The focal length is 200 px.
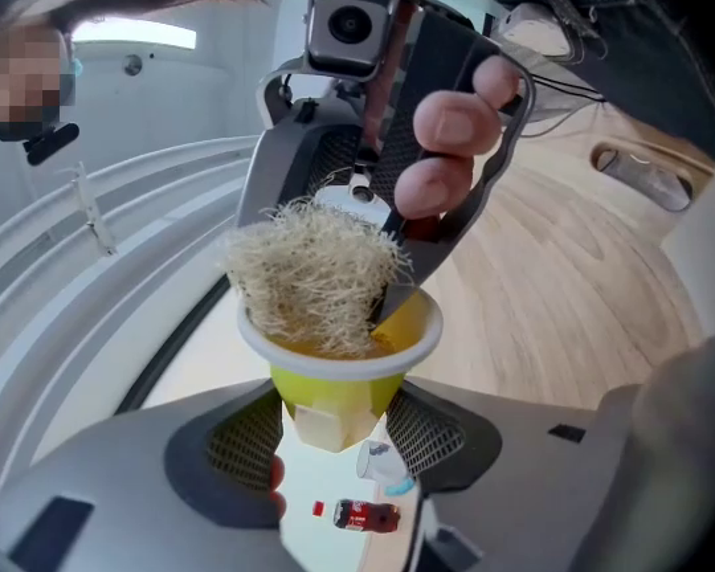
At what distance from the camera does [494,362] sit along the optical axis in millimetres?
238

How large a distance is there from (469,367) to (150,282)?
1218 mm

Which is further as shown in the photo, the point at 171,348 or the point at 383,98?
the point at 171,348

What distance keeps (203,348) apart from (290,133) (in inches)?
45.65

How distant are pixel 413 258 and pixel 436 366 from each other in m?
0.373

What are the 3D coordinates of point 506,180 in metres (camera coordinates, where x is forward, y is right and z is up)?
(0.284, 0.258, 0.176)

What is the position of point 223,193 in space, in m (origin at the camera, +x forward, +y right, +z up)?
(1.220, -0.991, 0.696)

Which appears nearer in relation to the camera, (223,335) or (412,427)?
(412,427)

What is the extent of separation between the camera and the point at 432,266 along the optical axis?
87 millimetres

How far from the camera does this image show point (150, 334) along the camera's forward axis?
2.102 feet

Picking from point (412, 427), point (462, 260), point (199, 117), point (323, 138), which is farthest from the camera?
point (199, 117)

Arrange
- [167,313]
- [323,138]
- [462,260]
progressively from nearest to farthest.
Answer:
[323,138] → [462,260] → [167,313]

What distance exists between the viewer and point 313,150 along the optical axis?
0.277 ft

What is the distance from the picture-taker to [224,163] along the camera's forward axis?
4.012ft

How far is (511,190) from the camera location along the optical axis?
0.269 m

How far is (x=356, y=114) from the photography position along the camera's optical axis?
0.321 feet

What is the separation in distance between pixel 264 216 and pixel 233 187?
172.8cm

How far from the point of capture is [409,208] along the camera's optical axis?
0.070 metres

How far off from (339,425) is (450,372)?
1.056ft

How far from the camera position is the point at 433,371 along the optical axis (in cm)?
38.7

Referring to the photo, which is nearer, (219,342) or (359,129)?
(359,129)

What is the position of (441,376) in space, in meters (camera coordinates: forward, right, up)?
(0.352, 0.160, -0.169)

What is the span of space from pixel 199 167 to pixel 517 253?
1.643 metres
